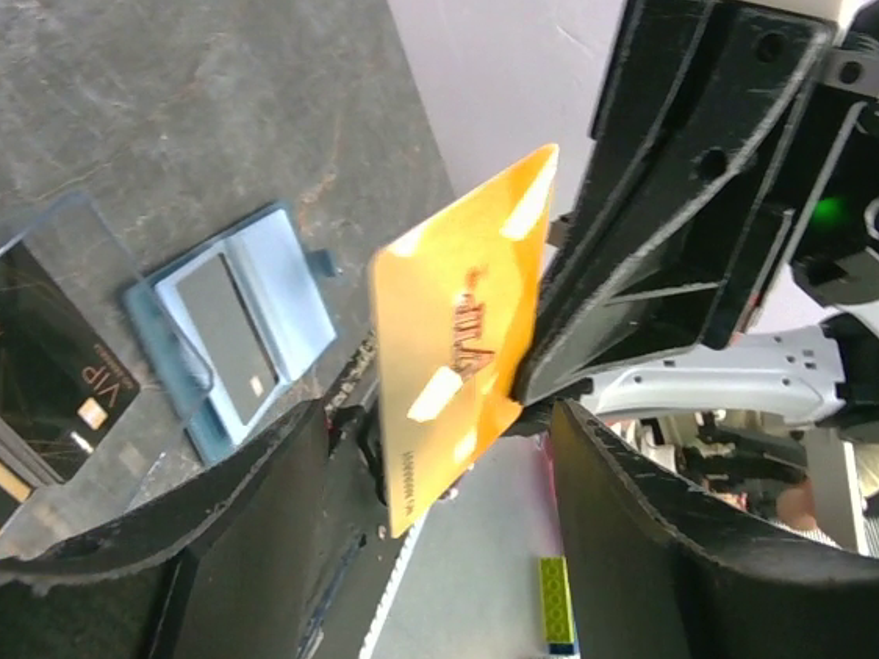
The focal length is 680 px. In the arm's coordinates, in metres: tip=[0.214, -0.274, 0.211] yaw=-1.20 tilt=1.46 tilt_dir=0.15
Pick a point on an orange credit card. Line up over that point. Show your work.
Orange credit card: pixel (457, 270)
Spot straight below the gripper: (428, 413)
Gap right in the image ~ -0.019 m, ignoring height (the point only appears right of the landing spot because of the viewpoint)
Gap up in the image ~ 0.022 m
Image right, in the arm's axes = (cos(yaw), sin(yaw)) = (cos(-1.20), sin(-1.20)) = (0.362, -0.932)
Image up, in the arm's axes = (-sin(yaw), cos(yaw)) = (0.932, 0.362)
Move = gap right * image right + gap up * image up = -0.019 * (0.362, -0.932) + 0.022 * (0.932, 0.362) = (0.014, 0.026) m
New position = tip + move = (0.214, -0.274) + (0.014, 0.026) = (0.228, -0.248) m
Distance to move = sqrt(0.014**2 + 0.026**2) = 0.030 m
Lined up before moving (within 0.02 m)? 0.030 >= 0.02, so no
